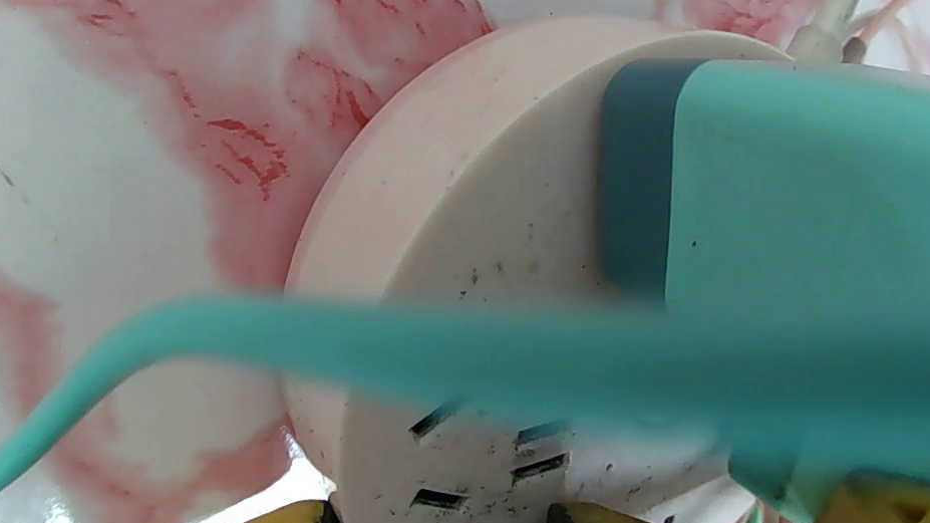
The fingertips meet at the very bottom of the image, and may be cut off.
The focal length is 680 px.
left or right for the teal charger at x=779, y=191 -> right
